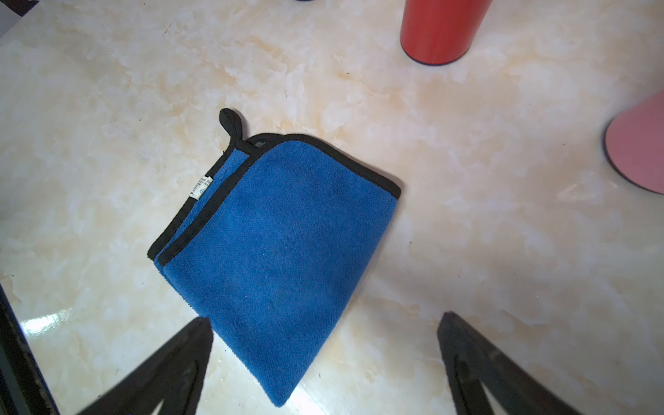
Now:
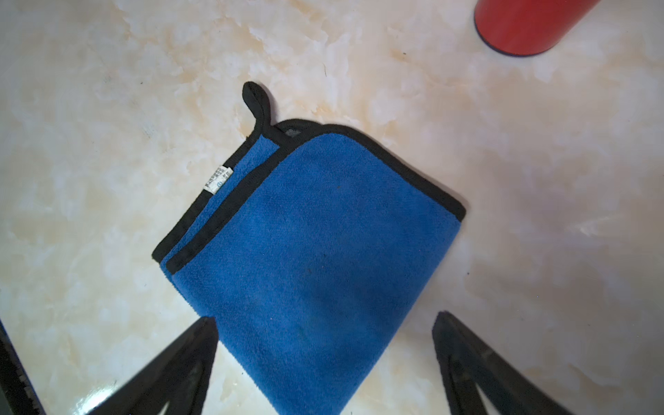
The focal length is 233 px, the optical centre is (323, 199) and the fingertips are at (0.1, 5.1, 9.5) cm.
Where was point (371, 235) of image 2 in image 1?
[325, 217]
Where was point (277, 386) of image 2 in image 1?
[251, 351]
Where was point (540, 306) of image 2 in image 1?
[472, 263]
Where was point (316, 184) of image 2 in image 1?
[279, 182]
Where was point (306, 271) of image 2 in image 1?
[273, 253]
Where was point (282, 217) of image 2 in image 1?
[252, 211]
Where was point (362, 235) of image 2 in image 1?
[318, 218]
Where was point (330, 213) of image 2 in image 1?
[291, 204]
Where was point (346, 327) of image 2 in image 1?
[308, 296]
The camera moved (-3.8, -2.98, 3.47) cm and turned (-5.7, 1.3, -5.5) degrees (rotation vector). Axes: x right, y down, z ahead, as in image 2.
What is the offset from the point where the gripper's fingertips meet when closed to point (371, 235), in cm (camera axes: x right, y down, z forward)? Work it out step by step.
Match in image 1: (325, 217)
Lens distortion: small
Without the rotation = (325, 217) rotated by (5.7, -1.3, 5.5) degrees = (319, 194)
Parallax in x = 319 − 371 = -52 px
Pixels from centre = 319 − 323 = -4 px
Depth = (focal length × move right − pixels from centre × move ahead) ÷ parallax = (233 × (-3.8) − (-4) × 3.47) ÷ (-52) = (-885.4 − (-13.88)) ÷ (-52) = -871.52 ÷ (-52) = 16.8 cm
Right of the camera ≈ 3.5 cm
Down from the camera ≈ 2.4 cm
From the fingertips = (right, down, depth) − fingertips = (3.5, 2.4, 16.8) − (0.1, 5.1, 9.5) = (3.4, -2.7, 7.3) cm
Would closing now pinch that exact spot? no
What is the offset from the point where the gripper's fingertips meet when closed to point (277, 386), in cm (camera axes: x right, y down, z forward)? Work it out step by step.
Match in image 1: (251, 351)
Lens distortion: small
Without the rotation = (251, 351) rotated by (5.7, -1.3, 5.5) degrees = (237, 314)
Parallax in y = 314 − 386 = -72 px
Pixels from centre = 314 − 199 = 115 px
Depth = (focal length × move down − pixels from centre × move ahead) ÷ parallax = (233 × (-2.98) − 115 × 3.47) ÷ (-72) = (-694.34 − 399.05) ÷ (-72) = -1093.39 ÷ (-72) = 15.2 cm
Right of the camera ≈ -3.0 cm
Down from the camera ≈ 11.4 cm
From the fingertips = (right, down, depth) − fingertips = (-3.0, 11.4, 15.2) − (0.1, 5.1, 9.5) = (-3.1, 6.3, 5.7) cm
Would closing now pinch that exact spot? no
